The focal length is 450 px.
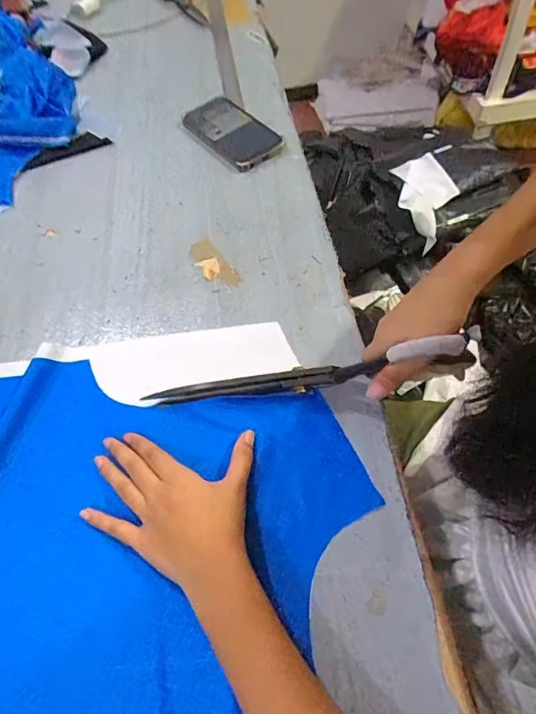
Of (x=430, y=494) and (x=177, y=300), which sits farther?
(x=177, y=300)

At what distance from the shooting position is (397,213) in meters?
0.98

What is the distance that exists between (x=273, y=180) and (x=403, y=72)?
1.60m

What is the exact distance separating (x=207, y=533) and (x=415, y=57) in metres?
1.96

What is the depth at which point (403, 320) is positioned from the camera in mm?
367

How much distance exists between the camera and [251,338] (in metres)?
0.47

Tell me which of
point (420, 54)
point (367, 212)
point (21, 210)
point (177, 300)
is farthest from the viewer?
point (420, 54)

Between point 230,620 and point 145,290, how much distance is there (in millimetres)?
355

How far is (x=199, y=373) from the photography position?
0.45m

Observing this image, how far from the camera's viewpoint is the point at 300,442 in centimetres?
39.5

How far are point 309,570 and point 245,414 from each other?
13.8 cm

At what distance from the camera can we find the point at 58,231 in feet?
1.93

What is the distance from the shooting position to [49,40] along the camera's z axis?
841mm

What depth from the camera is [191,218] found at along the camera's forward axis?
575 mm

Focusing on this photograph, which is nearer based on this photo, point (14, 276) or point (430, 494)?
point (430, 494)

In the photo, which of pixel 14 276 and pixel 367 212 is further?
pixel 367 212

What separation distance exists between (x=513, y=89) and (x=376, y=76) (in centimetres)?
78.2

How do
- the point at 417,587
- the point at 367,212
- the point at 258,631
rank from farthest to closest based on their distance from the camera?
1. the point at 367,212
2. the point at 417,587
3. the point at 258,631

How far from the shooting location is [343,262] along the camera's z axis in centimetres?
106.7

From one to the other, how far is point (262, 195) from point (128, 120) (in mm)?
294

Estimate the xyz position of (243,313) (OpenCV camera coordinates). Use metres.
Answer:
(-0.026, -0.047, 0.486)

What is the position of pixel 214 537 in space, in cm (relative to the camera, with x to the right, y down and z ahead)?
(-3.8, 12.9, 32.0)

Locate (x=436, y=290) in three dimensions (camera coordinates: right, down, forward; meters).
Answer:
(0.131, -0.052, 0.350)
